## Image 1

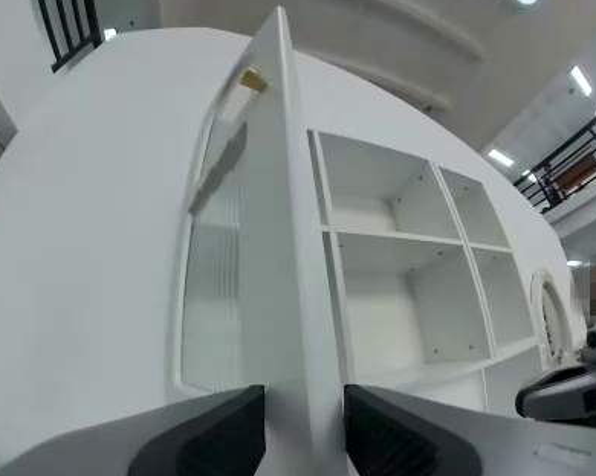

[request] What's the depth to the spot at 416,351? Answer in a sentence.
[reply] The camera's distance to the spot at 416,351 comes out to 23.8 inches.
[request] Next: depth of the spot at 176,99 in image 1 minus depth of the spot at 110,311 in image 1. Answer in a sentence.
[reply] The distance from the camera to the spot at 176,99 in image 1 minus the distance to the spot at 110,311 in image 1 comes out to 17.4 inches.
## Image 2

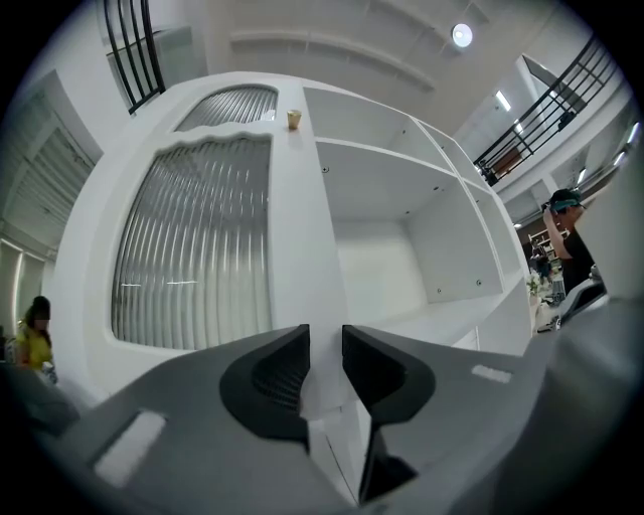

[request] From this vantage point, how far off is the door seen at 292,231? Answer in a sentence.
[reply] In camera coordinates, the door seen at 292,231 has a depth of 4.9 inches.
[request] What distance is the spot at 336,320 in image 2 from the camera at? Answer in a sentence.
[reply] Seen from the camera, the spot at 336,320 in image 2 lies at a depth of 4.3 inches.
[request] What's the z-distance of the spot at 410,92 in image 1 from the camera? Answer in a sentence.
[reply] The z-distance from the camera to the spot at 410,92 in image 1 is 159.9 inches.
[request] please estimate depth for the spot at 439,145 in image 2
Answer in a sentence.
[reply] The spot at 439,145 in image 2 sits 18.7 inches from the camera.
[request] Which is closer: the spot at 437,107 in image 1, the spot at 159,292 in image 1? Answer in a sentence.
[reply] Of the spot at 437,107 in image 1 and the spot at 159,292 in image 1, the lower depth value goes to the spot at 159,292 in image 1.
